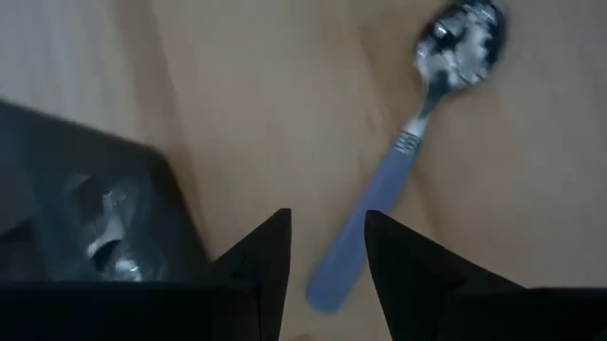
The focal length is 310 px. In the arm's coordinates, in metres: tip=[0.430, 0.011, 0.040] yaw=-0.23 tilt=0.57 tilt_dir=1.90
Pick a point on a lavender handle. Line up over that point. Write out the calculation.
Lavender handle: pixel (338, 270)
Spot straight below the gripper: (353, 223)
Error right in the image ≈ -0.008 m
Error up in the image ≈ -0.022 m
Image right, in the arm's axes = (cos(yaw), sin(yaw)) = (cos(-0.23), sin(-0.23)) = (0.974, -0.228)
Image up, in the arm's axes = (-sin(yaw), cos(yaw)) = (0.228, 0.974)
Move = error right × image right + error up × image up = -0.008 × (0.974, -0.228) + (-0.022) × (0.228, 0.974) = (-0.013, -0.020) m
Target = tip + move = (0.430, 0.011) + (-0.013, -0.020) = (0.417, -0.009) m
Distance to move = √((-0.013)² + (-0.020)²) = 0.024 m
Already lined up (within 0.02 m)? 0.024 ≥ 0.02, so no
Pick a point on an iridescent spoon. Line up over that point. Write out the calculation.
Iridescent spoon: pixel (460, 44)
Spot straight below the gripper: (353, 223)
Error right in the image ≈ 0.050 m
Error up in the image ≈ 0.079 m
Image right, in the arm's axes = (cos(yaw), sin(yaw)) = (cos(-0.23), sin(-0.23)) = (0.974, -0.228)
Image up, in the arm's axes = (-sin(yaw), cos(yaw)) = (0.228, 0.974)
Move = error right × image right + error up × image up = 0.050 × (0.974, -0.228) + 0.079 × (0.228, 0.974) = (0.067, 0.066) m
Target = tip + move = (0.430, 0.011) + (0.067, 0.066) = (0.497, 0.077) m
Distance to move = √(0.067² + 0.066²) = 0.094 m
Already lined up (within 0.02 m)? 0.094 ≥ 0.02, so no
